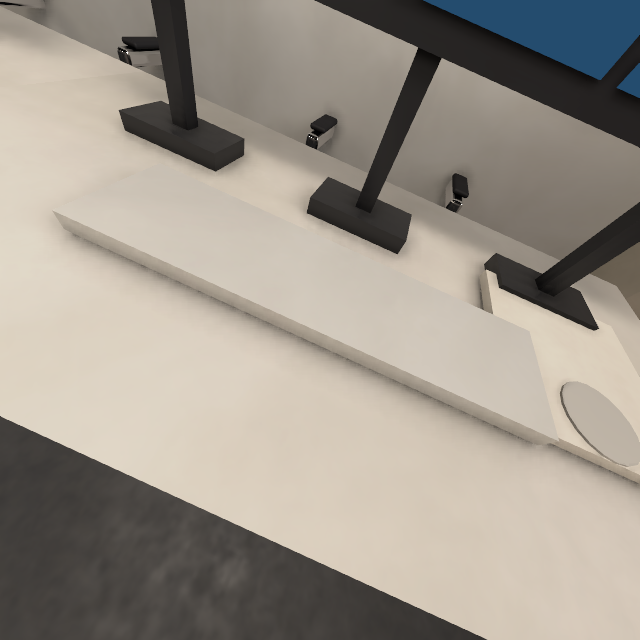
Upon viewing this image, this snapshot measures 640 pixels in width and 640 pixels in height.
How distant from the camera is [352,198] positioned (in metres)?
0.458

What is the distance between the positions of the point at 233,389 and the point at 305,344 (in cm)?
9.1

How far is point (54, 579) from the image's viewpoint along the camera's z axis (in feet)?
1.957

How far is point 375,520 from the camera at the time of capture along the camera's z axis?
0.680 ft

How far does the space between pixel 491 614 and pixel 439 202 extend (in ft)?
3.932

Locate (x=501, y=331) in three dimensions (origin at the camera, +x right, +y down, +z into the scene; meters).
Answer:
(0.255, 0.016, 0.347)

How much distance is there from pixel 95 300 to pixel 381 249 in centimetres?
40.2

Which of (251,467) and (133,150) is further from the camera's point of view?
(133,150)

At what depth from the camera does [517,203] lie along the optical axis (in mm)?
973

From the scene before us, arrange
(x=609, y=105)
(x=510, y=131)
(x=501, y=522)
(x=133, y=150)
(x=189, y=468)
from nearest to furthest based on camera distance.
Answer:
(x=189, y=468), (x=501, y=522), (x=609, y=105), (x=133, y=150), (x=510, y=131)

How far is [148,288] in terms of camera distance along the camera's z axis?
0.907 ft

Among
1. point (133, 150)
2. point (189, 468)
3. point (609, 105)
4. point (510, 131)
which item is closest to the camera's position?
point (189, 468)

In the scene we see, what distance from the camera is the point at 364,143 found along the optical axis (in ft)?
3.272

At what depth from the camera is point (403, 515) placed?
21.5cm

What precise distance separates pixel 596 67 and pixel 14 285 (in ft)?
2.008

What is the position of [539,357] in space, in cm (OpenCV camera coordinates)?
(31.0, 5.3, 34.9)

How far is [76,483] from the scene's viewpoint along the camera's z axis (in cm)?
69.9

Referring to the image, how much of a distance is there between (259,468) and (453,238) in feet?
1.841

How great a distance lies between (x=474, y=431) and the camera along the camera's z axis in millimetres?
280

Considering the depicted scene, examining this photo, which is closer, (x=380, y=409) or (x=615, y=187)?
(x=380, y=409)

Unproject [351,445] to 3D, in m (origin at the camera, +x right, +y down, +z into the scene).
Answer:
(0.030, 0.120, 0.237)

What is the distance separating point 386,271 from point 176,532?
2.951 feet

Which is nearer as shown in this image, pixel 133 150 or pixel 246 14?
pixel 133 150
